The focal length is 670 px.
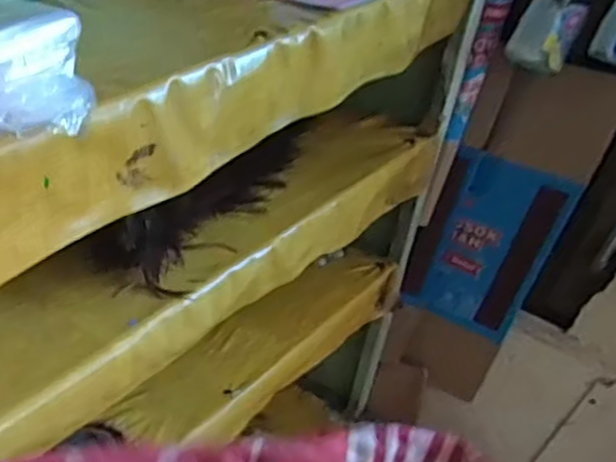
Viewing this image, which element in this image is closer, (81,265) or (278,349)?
(81,265)

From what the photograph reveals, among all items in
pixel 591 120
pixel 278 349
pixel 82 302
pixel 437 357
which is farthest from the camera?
pixel 437 357

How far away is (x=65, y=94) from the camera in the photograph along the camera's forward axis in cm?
37.5

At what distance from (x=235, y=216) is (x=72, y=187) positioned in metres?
0.29

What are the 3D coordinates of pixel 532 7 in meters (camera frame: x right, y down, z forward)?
(0.259, -0.264, 0.954)

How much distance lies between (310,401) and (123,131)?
0.92 meters

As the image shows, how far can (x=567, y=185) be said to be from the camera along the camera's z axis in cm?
104.5

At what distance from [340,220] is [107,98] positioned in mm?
417

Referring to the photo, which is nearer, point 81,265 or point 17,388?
point 17,388

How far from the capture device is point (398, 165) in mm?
914

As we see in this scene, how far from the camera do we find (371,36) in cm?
70.0

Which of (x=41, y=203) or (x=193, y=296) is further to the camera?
(x=193, y=296)

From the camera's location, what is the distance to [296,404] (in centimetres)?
125.8

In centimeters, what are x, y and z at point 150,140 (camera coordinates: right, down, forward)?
(-10.9, -6.1, 45.8)

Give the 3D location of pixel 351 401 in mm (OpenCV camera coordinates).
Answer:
(76, 319, 1250)

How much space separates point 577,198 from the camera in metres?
1.04

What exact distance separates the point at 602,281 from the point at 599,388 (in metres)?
0.17

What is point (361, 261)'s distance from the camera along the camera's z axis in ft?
3.54

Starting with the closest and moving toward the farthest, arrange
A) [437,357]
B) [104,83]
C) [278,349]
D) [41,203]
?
1. [41,203]
2. [104,83]
3. [278,349]
4. [437,357]

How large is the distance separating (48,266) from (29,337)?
0.276 feet

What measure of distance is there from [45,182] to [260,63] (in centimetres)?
21.9

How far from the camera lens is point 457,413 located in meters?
1.20

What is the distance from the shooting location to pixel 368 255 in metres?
1.07
